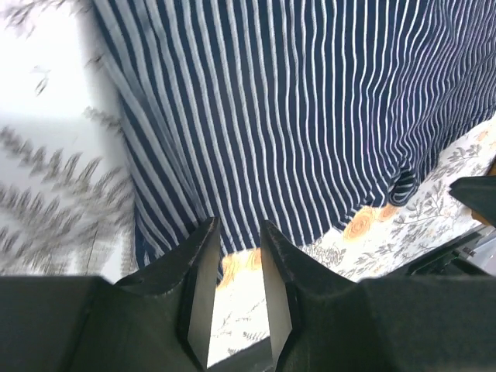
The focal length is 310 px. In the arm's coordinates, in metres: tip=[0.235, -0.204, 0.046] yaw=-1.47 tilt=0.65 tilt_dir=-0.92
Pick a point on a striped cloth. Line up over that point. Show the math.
Striped cloth: pixel (293, 112)
Spot straight below the gripper: (212, 199)
Offset right in the image ≈ 0.051 m
Offset up in the image ≈ 0.041 m
Image right, in the arm's axes = (cos(yaw), sin(yaw)) = (cos(-1.47), sin(-1.47)) = (0.101, -0.995)
Image up, in the arm's axes = (-sin(yaw), cos(yaw)) = (0.995, 0.101)
Move = offset right · image right + offset up · image up = 0.051 · (0.101, -0.995) + 0.041 · (0.995, 0.101) = (0.046, -0.047) m
New position = tip + move = (0.235, -0.204) + (0.046, -0.047) = (0.281, -0.251) m
Length of the move = √(0.046² + (-0.047)²) = 0.066 m
Lined up to begin with (within 0.02 m)? 0.066 ≥ 0.02, so no
